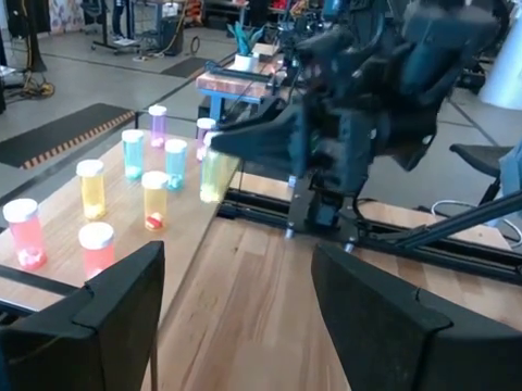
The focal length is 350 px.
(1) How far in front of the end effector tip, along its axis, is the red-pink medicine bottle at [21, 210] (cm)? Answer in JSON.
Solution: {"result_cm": 17.8}
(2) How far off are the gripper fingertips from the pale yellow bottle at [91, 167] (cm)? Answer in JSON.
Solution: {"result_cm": 30.5}
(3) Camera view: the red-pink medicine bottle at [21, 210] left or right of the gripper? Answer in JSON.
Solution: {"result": "left"}
